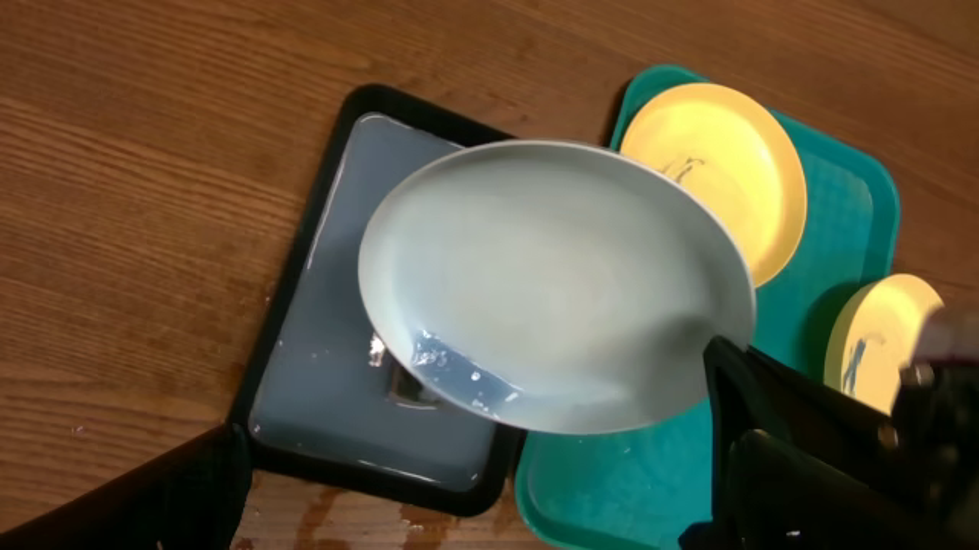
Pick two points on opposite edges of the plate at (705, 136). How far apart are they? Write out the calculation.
Actual size ≈ 18.0 cm
Edge pixels: (658, 96), (801, 236)
Size in pixels = sqrt((801 - 658)^2 + (236 - 96)^2) = 200 px
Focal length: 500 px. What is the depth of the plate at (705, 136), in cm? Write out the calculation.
Depth = focal length * actual size / size in pixels = 500 * 18.0 / 200 = 45.0 cm
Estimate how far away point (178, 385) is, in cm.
33.8
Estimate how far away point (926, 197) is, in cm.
51.0
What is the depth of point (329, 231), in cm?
36.7
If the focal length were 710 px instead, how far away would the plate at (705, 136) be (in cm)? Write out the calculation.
Depth = focal length * actual size / size in pixels = 710 * 18.0 / 200 = 63.9 cm
